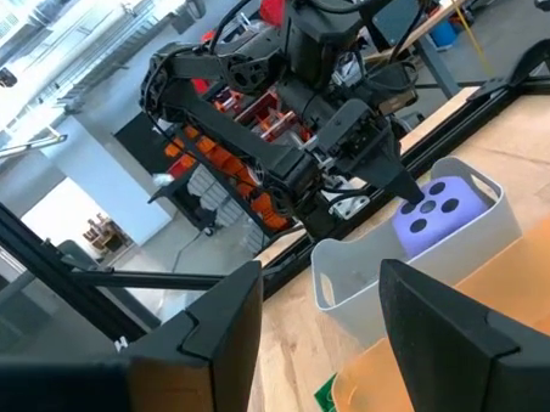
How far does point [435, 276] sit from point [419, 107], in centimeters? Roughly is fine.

331

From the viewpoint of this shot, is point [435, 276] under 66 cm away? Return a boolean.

True

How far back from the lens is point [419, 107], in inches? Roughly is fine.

131

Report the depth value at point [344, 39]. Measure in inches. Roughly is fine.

15

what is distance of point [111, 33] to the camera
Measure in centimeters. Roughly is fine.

422

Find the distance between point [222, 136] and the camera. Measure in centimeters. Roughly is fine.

62

